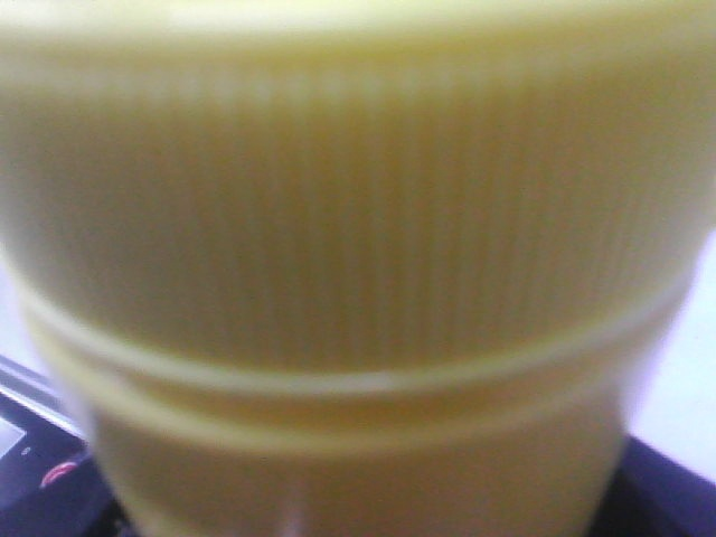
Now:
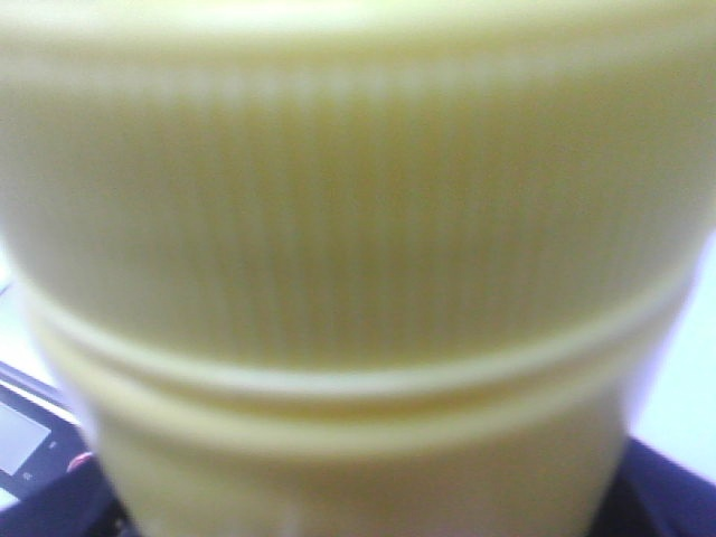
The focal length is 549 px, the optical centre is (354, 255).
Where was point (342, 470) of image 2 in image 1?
moved
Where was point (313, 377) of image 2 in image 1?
moved
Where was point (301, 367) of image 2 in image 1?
moved
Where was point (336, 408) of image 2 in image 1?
moved
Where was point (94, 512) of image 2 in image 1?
on the gripper
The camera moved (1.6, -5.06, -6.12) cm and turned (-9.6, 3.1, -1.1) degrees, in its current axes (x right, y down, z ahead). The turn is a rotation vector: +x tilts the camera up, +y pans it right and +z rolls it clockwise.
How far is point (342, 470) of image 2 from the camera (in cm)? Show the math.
In image 1: it moved, so can't triangulate
Depth ≈ 5.2 cm
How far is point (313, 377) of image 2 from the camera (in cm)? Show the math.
In image 1: it moved, so can't triangulate
Depth ≈ 6.8 cm
